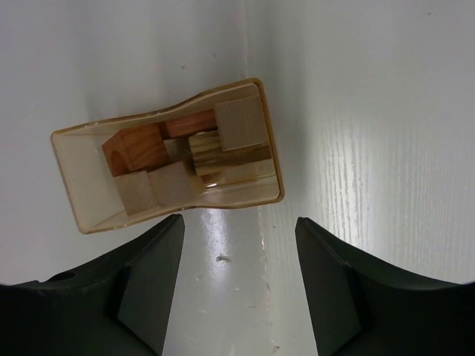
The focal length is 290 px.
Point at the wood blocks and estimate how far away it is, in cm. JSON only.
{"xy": [173, 184], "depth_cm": 21.6}
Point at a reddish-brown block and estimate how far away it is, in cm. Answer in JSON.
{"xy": [134, 148], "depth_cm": 20.5}
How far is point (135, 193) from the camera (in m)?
0.223
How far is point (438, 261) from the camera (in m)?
0.248
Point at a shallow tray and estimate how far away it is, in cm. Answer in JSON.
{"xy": [69, 174], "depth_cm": 21.5}
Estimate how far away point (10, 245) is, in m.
0.315
